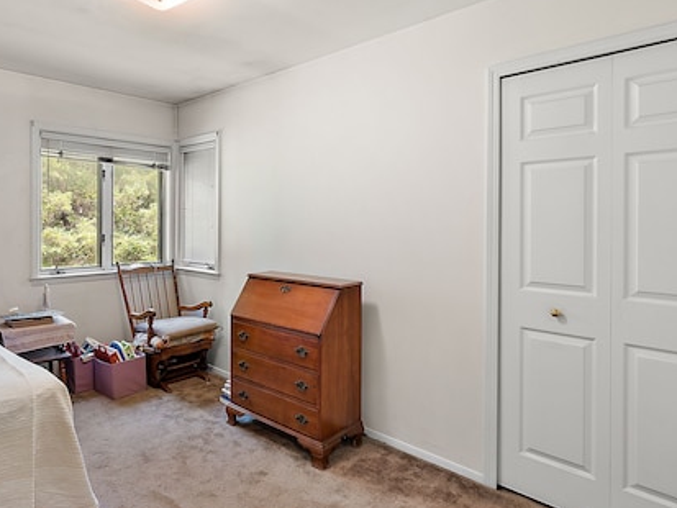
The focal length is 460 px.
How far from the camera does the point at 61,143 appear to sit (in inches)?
138

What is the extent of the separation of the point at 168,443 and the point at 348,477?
111 cm

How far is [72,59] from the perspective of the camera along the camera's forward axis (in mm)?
2981

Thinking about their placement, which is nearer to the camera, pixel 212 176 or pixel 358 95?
pixel 358 95

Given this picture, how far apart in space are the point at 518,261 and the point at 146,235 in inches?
129

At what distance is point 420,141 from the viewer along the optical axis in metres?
2.79

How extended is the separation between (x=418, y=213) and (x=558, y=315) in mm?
875

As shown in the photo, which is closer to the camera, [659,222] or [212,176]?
[659,222]

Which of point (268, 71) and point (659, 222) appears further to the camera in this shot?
point (268, 71)

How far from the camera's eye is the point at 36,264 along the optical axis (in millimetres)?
3359

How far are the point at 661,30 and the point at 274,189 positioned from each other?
2410 millimetres

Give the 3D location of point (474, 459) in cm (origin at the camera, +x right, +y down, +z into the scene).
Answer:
(70, 110, 270)

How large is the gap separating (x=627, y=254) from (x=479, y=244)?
0.63 metres

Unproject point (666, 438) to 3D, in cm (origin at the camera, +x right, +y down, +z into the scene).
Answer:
(134, 76, 222)

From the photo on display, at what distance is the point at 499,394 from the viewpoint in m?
2.62

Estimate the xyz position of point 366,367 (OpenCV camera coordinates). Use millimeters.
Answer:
(152, 726, 3079)

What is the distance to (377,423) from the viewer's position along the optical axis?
10.0ft

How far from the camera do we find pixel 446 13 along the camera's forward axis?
262cm

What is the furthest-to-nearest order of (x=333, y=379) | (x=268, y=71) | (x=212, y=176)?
(x=212, y=176)
(x=268, y=71)
(x=333, y=379)

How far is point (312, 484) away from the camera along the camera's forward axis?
2521 mm

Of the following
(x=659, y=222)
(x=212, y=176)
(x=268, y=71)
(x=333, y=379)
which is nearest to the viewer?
(x=659, y=222)

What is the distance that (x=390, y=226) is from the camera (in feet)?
9.66

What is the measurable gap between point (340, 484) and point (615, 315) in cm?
157
